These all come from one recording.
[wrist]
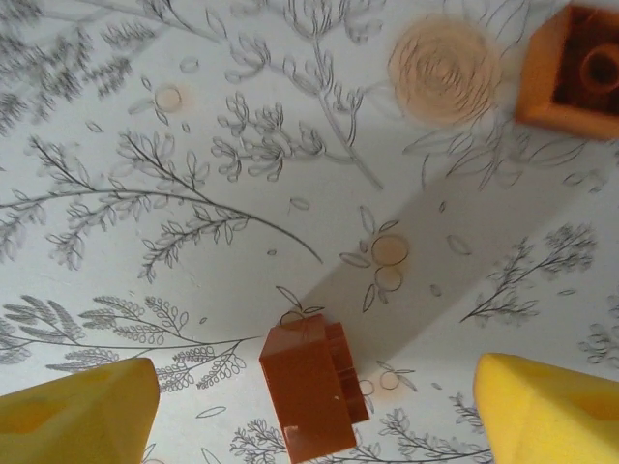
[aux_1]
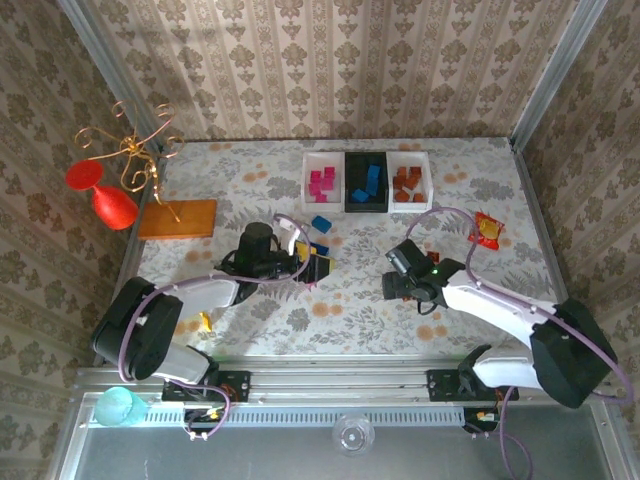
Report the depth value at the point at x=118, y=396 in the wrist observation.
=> It's roughly 7.6 cm from the lens.
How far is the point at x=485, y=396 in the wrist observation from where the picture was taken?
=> Around 9.0 cm.
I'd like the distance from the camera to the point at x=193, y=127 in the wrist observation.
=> That's 13.2 cm.
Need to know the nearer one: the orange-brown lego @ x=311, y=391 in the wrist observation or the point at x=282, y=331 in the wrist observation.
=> The orange-brown lego @ x=311, y=391 in the wrist observation, I think.
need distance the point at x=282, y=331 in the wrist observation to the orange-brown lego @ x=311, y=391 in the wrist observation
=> It's about 2.7 cm.
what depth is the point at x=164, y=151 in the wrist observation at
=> Approximately 13.2 cm.
